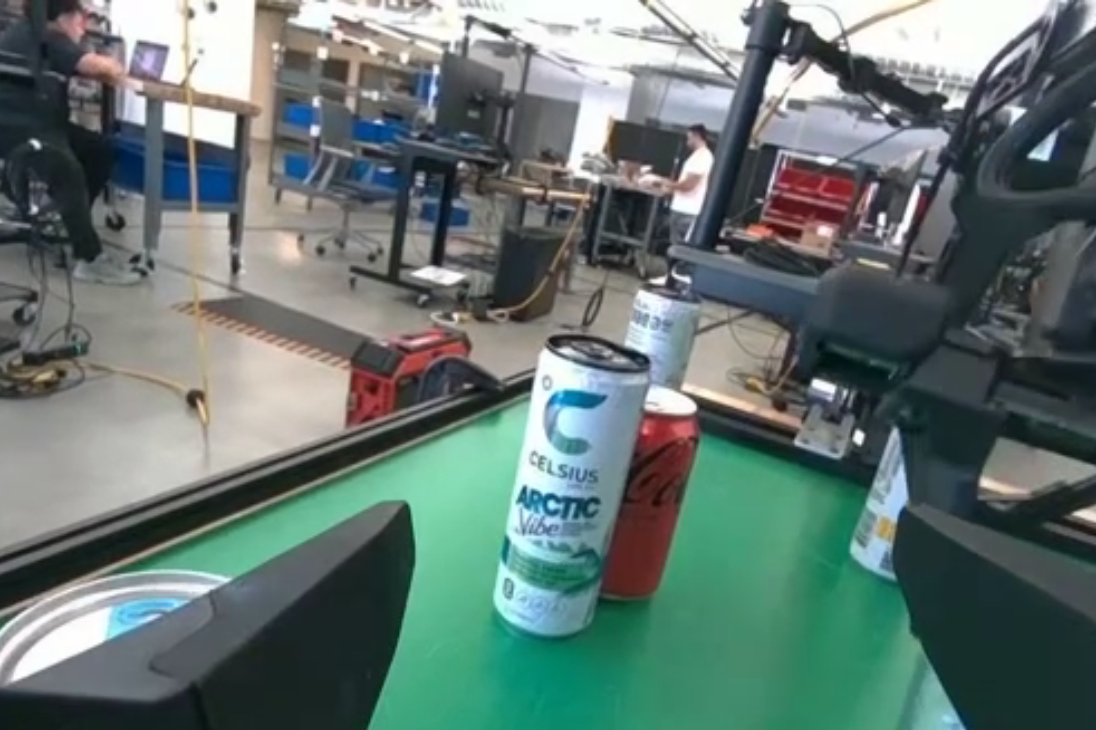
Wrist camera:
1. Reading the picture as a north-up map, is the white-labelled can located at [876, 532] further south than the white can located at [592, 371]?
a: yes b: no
a
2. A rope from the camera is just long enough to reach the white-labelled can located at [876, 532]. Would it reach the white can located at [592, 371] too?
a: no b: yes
b
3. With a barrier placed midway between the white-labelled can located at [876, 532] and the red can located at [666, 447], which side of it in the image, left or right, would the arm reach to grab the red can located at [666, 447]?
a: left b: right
a
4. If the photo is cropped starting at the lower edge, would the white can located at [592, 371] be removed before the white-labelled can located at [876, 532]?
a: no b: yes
a
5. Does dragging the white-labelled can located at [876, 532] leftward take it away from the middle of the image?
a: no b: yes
a
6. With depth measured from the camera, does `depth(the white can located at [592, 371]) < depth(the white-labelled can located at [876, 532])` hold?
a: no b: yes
b
